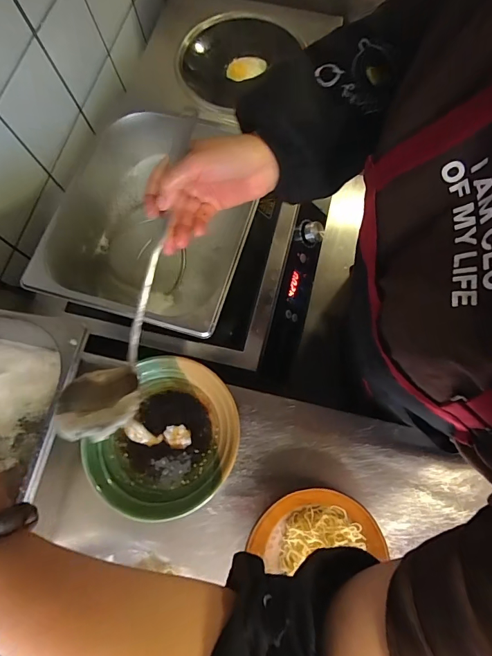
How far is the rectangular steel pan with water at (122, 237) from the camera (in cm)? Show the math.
Edges: (181, 115), (114, 314)
Actual span ≈ 32.1 cm
Span in pixels = sqrt((181 - 114)^2 + (314 - 115)^2) = 210 px
Focal length ≈ 400 px
Depth = focal length * actual span / span in pixels = 400 * 32.1 / 210 = 61.1 cm
